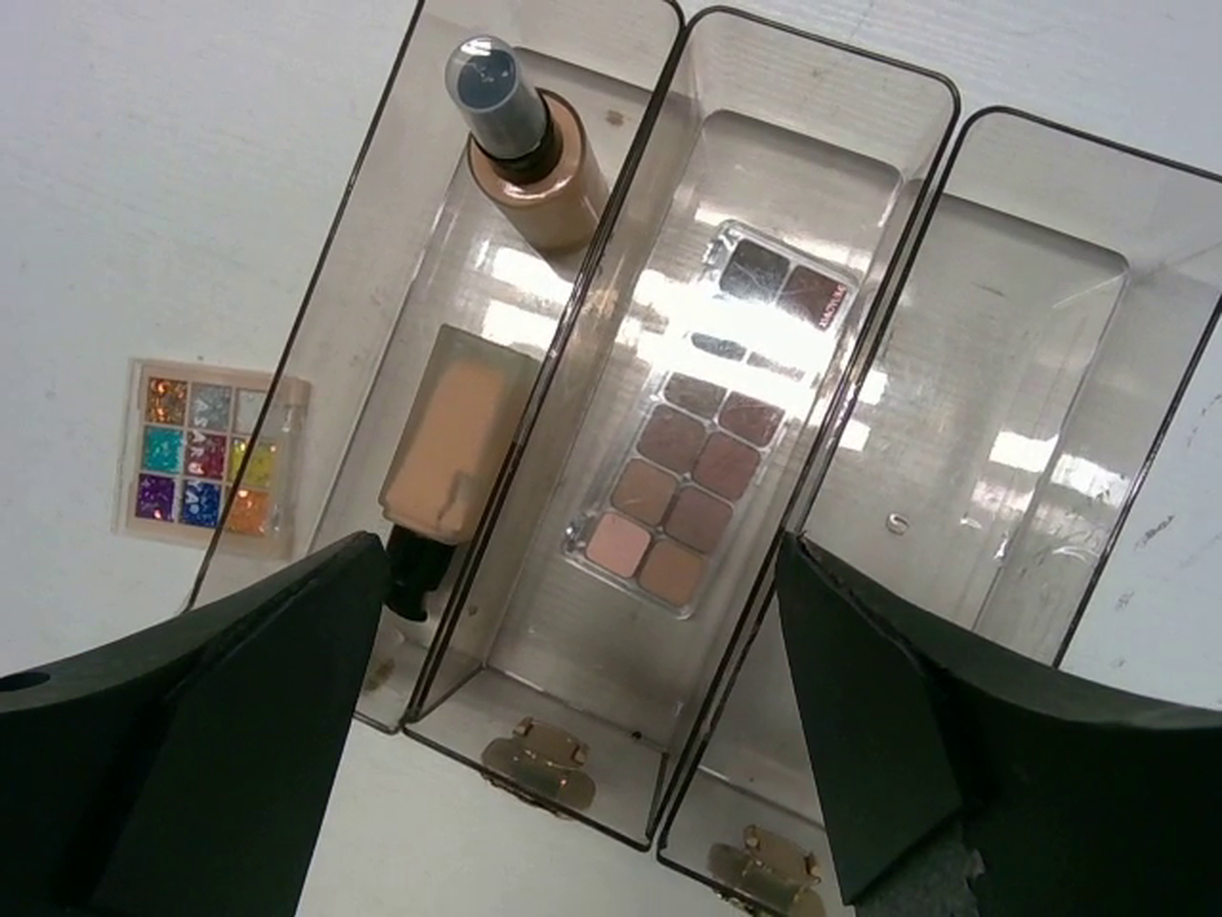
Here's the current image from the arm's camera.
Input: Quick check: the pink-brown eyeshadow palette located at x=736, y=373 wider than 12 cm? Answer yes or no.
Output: No
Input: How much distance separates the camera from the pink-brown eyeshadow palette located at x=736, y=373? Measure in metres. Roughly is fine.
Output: 0.26 m
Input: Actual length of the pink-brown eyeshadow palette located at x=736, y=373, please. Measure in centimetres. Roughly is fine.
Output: 13 cm
